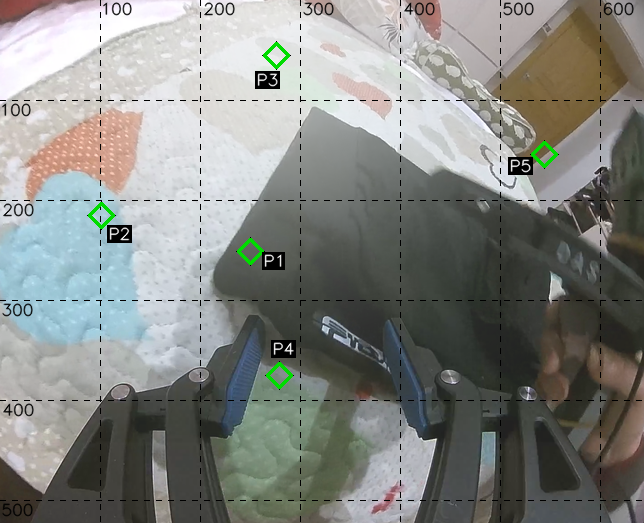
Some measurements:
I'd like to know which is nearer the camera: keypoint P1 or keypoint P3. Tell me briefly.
Keypoint P1, it seems.
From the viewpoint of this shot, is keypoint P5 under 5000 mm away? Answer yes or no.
Yes
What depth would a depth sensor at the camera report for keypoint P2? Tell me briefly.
Depth: 104 mm.
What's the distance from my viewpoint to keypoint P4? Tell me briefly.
That's 120 mm.
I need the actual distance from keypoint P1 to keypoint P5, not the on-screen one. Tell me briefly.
The distance is about 3536 mm.
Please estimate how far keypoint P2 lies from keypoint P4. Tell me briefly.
Around 119 mm, point to point.
